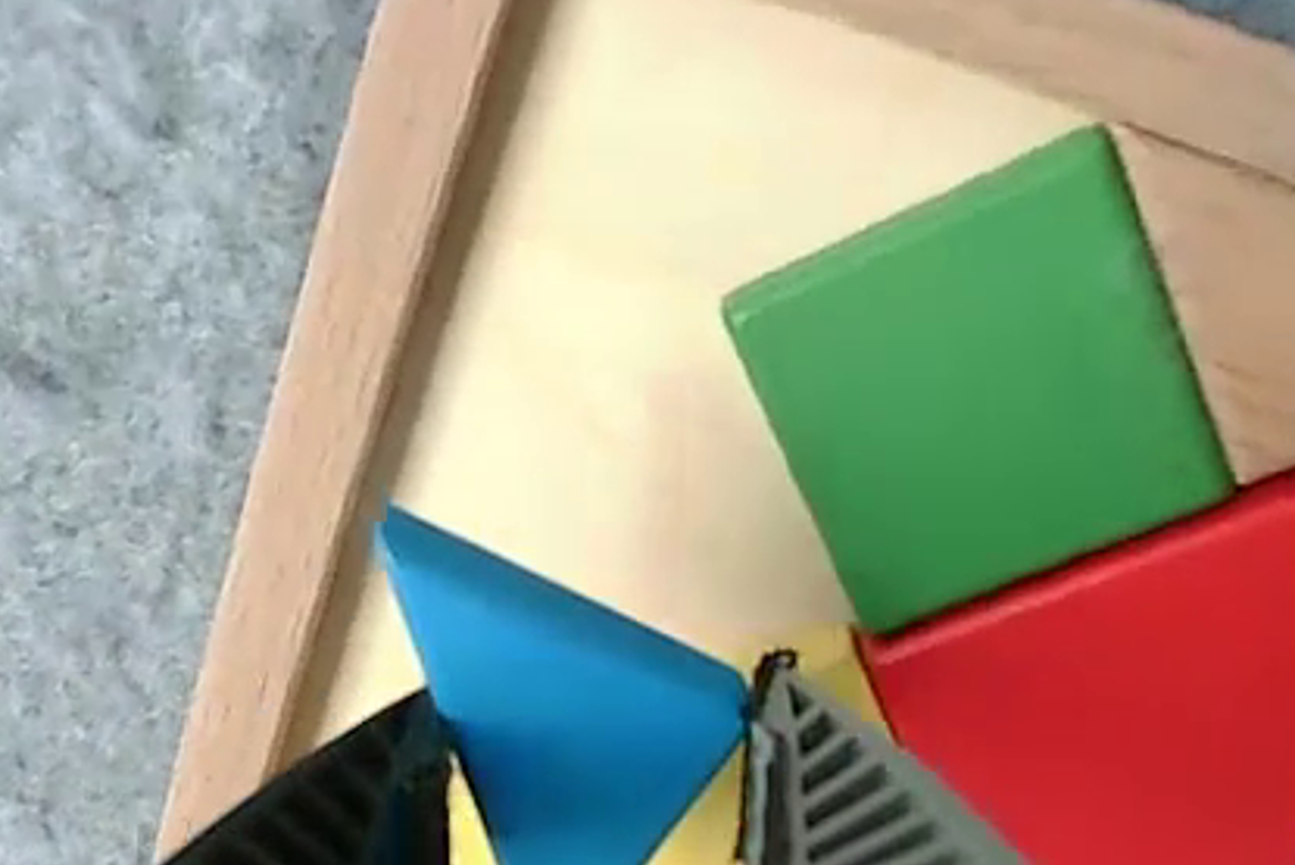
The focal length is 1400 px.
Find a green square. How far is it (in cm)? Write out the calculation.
Position in the image: (975, 382)
Edges: (790, 469), (1171, 305)
Span in pixels = √((1171 − 790)² + (469 − 305)²) = 415 px
Physical span ≈ 3.5 cm
Distance = focal length × physical span / span in pixels = 1400 × 3.5 / 415 = 11.8 cm
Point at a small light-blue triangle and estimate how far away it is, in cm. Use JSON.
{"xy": [544, 679], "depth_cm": 11.8}
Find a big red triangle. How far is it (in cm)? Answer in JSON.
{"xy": [1193, 713], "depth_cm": 13.5}
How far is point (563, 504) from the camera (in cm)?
14.3
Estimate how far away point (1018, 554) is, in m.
0.131
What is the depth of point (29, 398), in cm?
15.0
